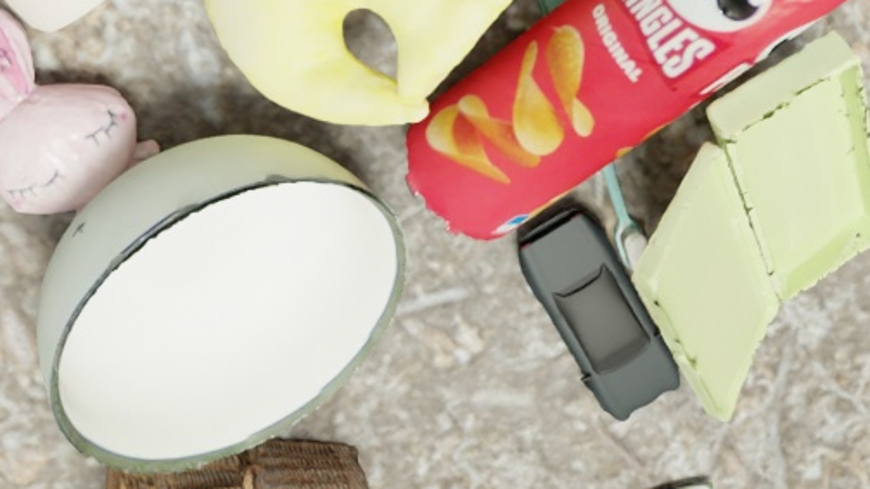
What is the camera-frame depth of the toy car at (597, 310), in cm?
75.4
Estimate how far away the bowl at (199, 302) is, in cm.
66.2
